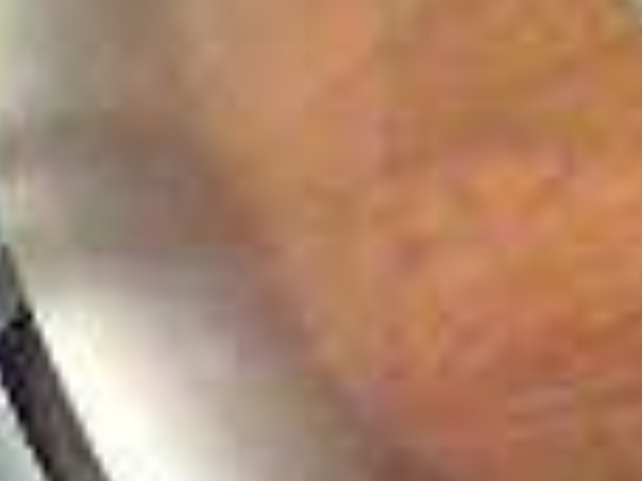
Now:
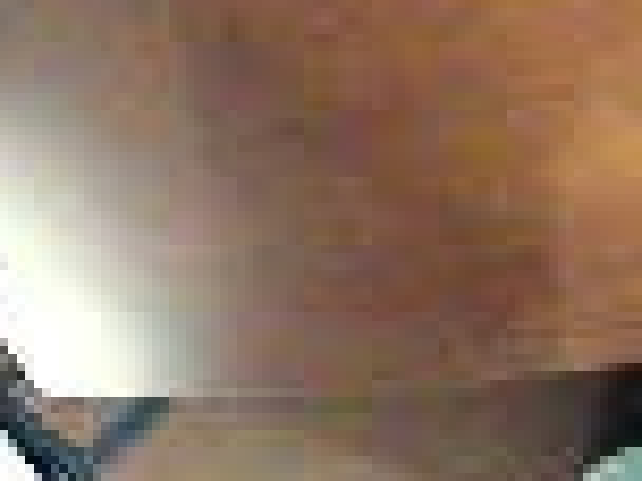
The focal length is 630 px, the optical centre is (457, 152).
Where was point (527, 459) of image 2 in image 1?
out of view
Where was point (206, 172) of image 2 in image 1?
[326, 474]
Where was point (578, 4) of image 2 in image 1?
[537, 427]
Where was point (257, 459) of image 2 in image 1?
out of view
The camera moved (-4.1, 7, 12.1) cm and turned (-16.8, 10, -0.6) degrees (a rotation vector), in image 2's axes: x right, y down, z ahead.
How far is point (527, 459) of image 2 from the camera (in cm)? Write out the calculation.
Same point in image 1: out of view, so can't triangulate
Depth by eye ≈ 132.5 cm
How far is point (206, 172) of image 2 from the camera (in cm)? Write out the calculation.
Same point in image 1: (326, 474)
Lens distortion: too large to triangulate
Depth by eye ≈ 21.6 cm
